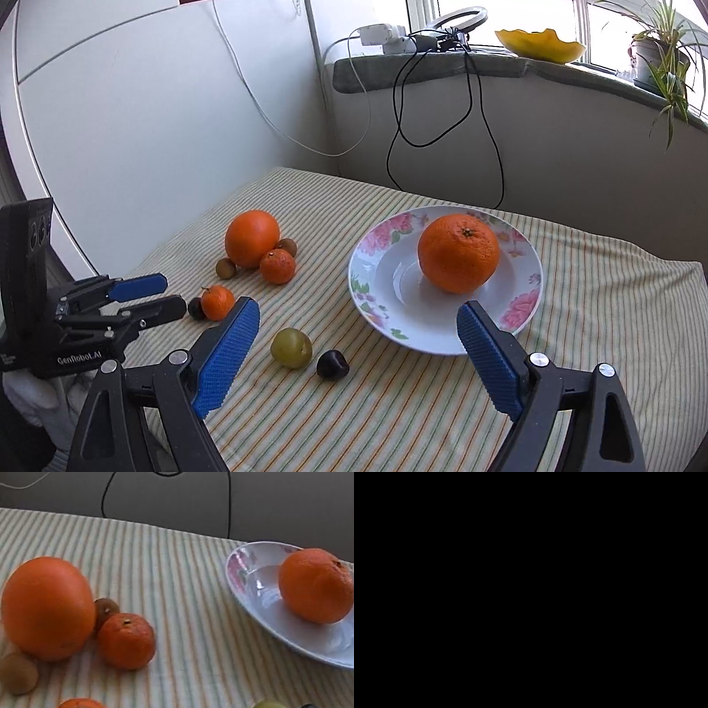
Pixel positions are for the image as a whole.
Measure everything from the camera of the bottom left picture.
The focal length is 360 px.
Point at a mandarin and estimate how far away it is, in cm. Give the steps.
Pixel: (127, 641)
Edge pixels: (97, 641), (156, 641)
Apparent span = 156 - 97 = 59 px
Physical span ≈ 3.9 cm
Depth = focal length · physical span / apparent span = 360 · 3.9 / 59 = 23.8 cm
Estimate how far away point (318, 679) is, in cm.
26.1
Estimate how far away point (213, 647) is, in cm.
27.3
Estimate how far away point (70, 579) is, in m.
0.225
